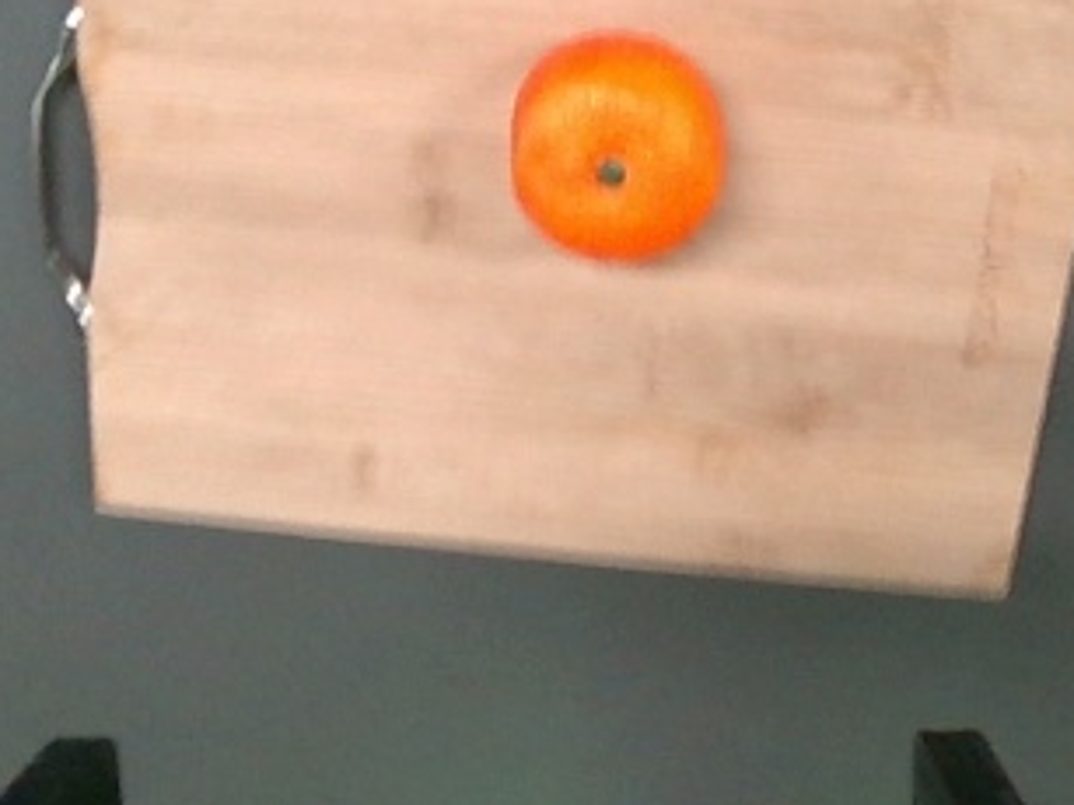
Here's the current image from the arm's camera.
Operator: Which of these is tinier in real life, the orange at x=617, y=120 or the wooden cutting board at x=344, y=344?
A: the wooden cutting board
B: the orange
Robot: B
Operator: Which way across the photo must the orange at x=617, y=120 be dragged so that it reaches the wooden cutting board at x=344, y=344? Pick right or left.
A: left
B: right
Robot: A
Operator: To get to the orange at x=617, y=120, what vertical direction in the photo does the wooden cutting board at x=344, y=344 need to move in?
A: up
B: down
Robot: A
